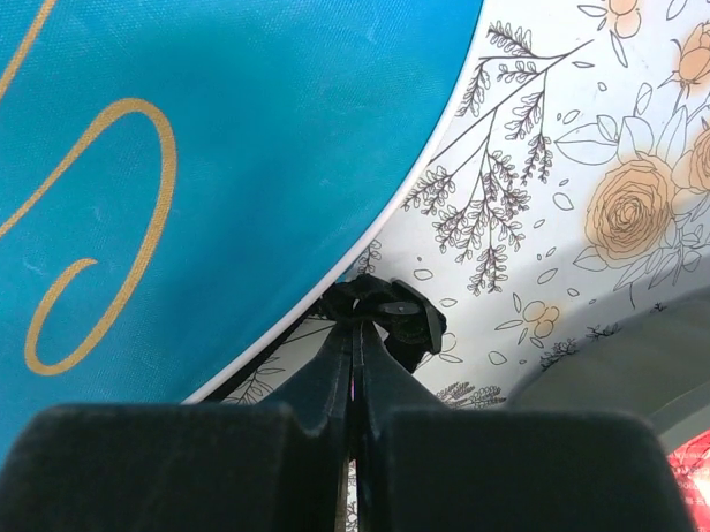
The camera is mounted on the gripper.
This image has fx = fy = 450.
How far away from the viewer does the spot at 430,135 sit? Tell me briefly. Estimated at 12.5 centimetres.
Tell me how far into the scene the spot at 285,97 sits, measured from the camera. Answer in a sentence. The depth is 11.7 centimetres.
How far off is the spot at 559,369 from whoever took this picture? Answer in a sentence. Its depth is about 16.8 centimetres.
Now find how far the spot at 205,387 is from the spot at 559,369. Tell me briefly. approx 12.5 centimetres
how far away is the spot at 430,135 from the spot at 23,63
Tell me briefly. Somewhere around 10.1 centimetres.
